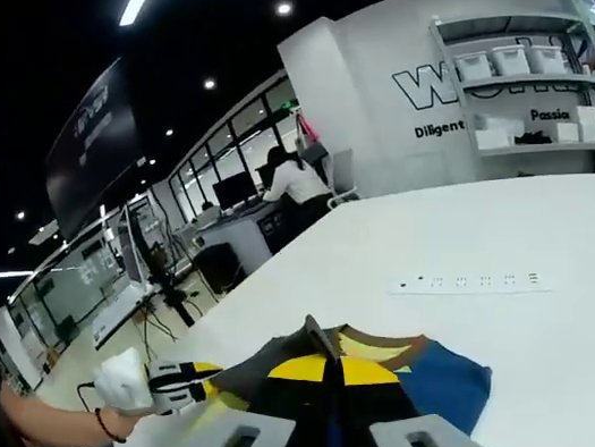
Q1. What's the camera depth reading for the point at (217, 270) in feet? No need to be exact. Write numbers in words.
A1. Eight feet.

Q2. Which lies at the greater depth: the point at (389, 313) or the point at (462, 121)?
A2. The point at (462, 121).

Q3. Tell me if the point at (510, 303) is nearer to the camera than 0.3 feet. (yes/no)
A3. No.

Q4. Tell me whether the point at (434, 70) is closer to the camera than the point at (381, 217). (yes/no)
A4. No.

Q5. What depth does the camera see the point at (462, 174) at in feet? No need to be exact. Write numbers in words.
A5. Seven feet.

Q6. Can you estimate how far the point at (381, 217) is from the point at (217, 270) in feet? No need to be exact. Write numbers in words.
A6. Seven feet.

